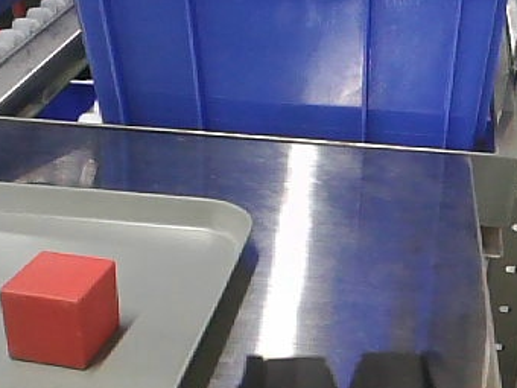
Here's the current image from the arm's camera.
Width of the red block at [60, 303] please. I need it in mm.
53 millimeters
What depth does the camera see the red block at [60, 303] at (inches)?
12 inches
